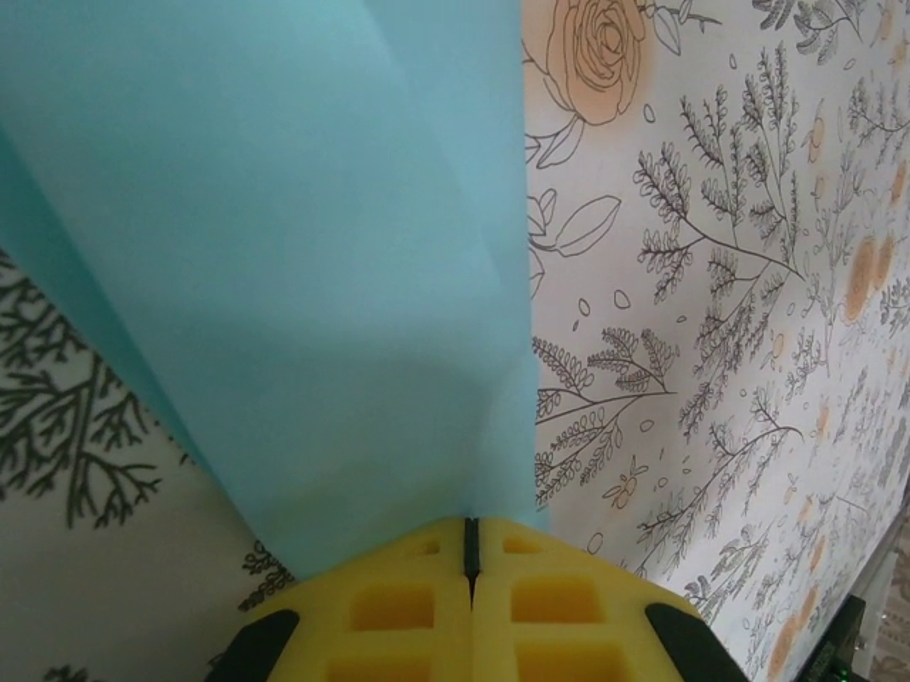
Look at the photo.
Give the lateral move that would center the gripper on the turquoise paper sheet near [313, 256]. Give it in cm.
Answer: Left 1.9 cm
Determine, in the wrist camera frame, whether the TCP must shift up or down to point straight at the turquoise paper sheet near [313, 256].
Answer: Up
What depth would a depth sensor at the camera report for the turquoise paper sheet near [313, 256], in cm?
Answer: 6.4 cm
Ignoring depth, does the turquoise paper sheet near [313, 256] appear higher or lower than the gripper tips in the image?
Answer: Higher
